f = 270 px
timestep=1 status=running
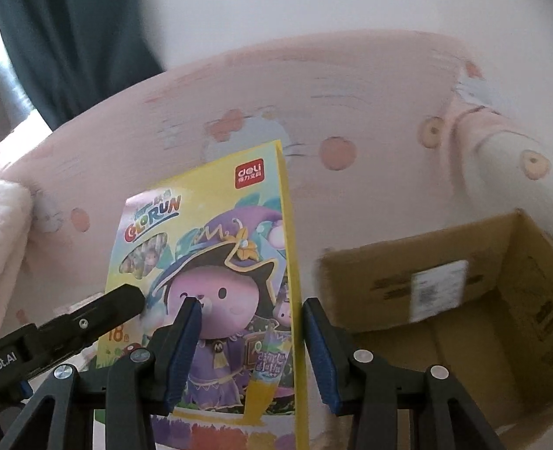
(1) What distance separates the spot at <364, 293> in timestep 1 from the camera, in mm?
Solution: 293 millimeters
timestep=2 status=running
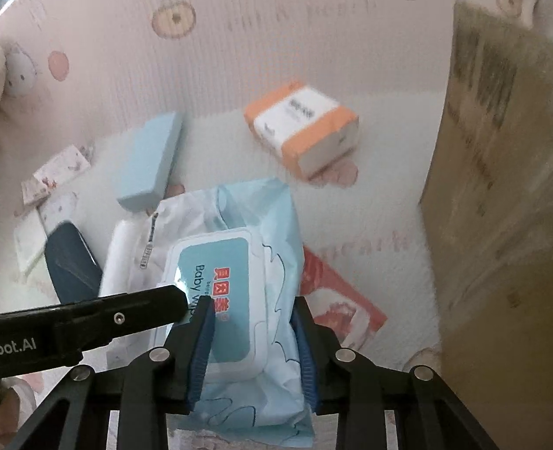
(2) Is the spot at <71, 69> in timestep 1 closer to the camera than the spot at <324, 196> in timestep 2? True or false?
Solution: false
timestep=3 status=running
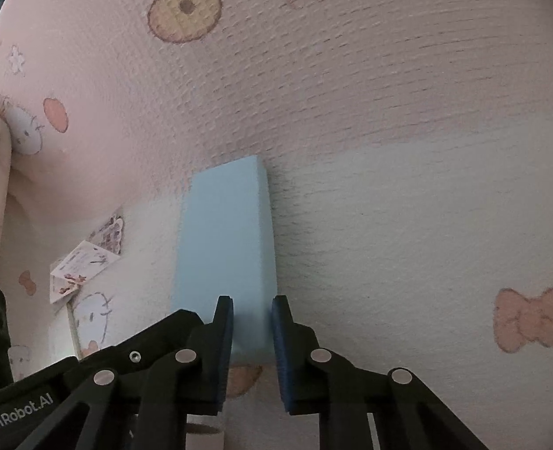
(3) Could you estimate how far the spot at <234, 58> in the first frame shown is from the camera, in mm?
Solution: 432 millimeters
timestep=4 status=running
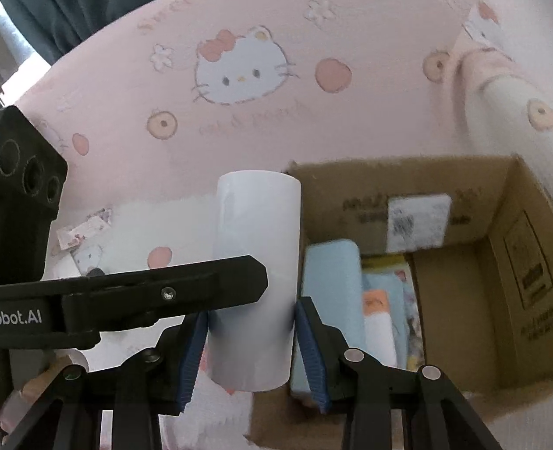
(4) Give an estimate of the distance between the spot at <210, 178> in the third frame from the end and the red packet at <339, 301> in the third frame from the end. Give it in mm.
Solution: 189 millimeters
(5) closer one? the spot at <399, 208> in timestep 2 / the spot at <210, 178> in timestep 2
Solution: the spot at <399, 208> in timestep 2
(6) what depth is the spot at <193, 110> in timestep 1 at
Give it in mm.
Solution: 469 millimeters
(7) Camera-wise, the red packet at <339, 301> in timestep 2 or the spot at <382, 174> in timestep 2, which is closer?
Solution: the red packet at <339, 301> in timestep 2
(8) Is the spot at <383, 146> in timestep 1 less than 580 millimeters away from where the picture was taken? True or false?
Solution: true
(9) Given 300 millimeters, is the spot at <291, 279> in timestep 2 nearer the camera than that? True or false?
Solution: true
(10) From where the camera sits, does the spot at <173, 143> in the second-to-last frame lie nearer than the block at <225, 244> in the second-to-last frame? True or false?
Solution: false
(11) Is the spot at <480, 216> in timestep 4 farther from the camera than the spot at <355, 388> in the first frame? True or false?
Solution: true
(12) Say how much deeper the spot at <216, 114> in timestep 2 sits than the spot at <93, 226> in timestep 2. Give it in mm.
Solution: 71 millimeters
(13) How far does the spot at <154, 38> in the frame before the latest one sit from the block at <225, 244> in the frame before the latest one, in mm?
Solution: 200 millimeters
